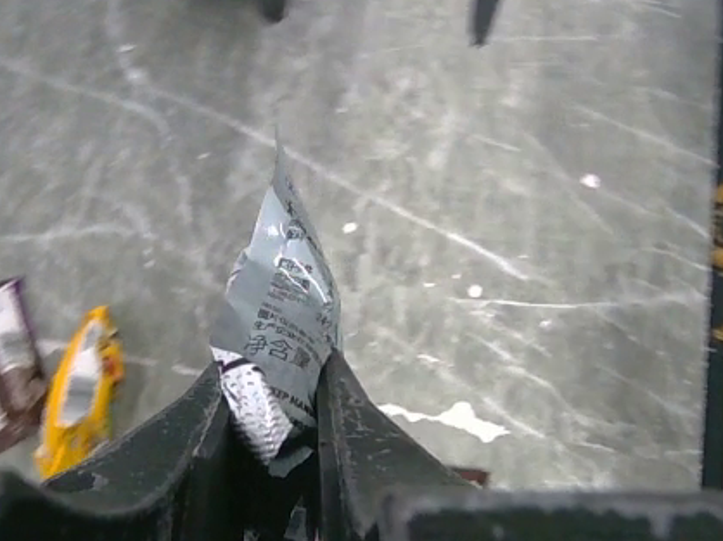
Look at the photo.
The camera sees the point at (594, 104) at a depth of 0.474 m.
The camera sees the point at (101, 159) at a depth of 0.518 m.
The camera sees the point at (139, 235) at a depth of 0.485 m.
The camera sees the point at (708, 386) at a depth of 0.394 m.
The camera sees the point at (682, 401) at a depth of 0.390 m.
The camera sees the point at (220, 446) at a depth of 0.091 m.
